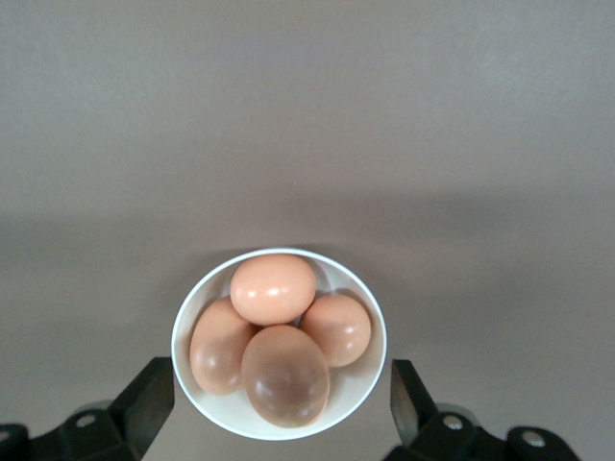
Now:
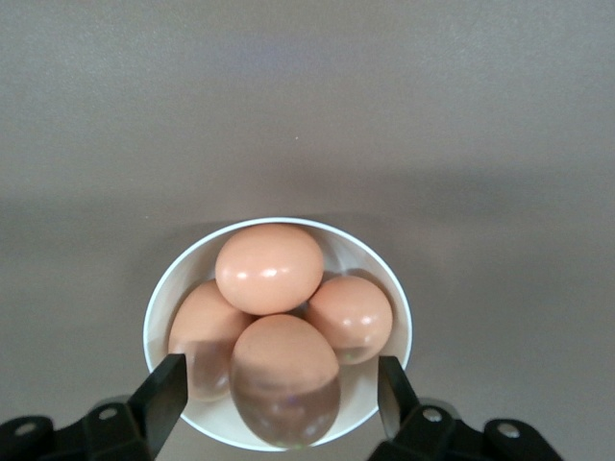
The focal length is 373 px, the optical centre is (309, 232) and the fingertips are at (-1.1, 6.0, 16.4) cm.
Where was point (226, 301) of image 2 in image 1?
[238, 314]
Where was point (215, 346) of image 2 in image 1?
[228, 350]
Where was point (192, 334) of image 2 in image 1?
[209, 342]
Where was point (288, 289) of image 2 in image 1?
[288, 305]
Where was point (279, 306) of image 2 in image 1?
[280, 318]
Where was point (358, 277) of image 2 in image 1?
[344, 295]
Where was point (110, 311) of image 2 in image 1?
[139, 323]
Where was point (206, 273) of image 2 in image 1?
[220, 292]
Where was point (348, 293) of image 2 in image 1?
[335, 309]
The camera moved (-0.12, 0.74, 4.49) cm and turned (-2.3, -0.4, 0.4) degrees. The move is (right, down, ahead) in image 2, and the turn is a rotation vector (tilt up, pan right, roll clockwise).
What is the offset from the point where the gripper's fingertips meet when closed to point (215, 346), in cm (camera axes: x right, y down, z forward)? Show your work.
In image 1: (228, 350)
Lens distortion: small
With the camera's turn undone = (228, 350) rotated by (2.3, 0.4, -0.4) degrees = (232, 334)
Parallax in x = 232 - 215 = 17 px
Pixels from centre = 232 - 309 = -77 px
Depth = (focal length * move right - pixels from centre * move ahead) / parallax = (373 * (-0.12) - (-77) * 4.49) / 17 = (-44.76 - (-345.73)) / 17 = 300.97 / 17 = 17.7 cm
Right of the camera = (x - centre x) * depth / focal length = (215 - 309) * 17.7 / 373 = -4.5 cm
Down from the camera = (y - centre y) * depth / focal length = (346 - 232) * 17.7 / 373 = 5.4 cm
From the fingertips = (right, down, depth) - fingertips = (-4.5, 5.4, 17.7) - (-1.1, 6.0, 16.4) = (-3.4, -0.6, 1.3) cm
Would closing now pinch that exact spot? maybe
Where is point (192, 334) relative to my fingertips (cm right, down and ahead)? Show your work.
In image 1: (209, 342)
Lens distortion: small
With the camera's turn undone = (209, 342) rotated by (2.3, 0.4, -0.4) degrees = (214, 326)
Parallax in x = 214 - 192 = 22 px
Pixels from centre = 214 - 309 = -95 px
Depth = (focal length * move right - pixels from centre * move ahead) / parallax = (373 * (-0.12) - (-95) * 4.49) / 22 = (-44.76 - (-426.55)) / 22 = 381.79 / 22 = 17.4 cm
Right of the camera = (x - centre x) * depth / focal length = (192 - 309) * 17.4 / 373 = -5.5 cm
Down from the camera = (y - centre y) * depth / focal length = (334 - 232) * 17.4 / 373 = 4.8 cm
From the fingertips = (right, down, depth) - fingertips = (-5.5, 4.8, 17.4) - (-1.1, 6.0, 16.4) = (-4.4, -1.2, 1.0) cm
Would closing now pinch that exact spot? maybe
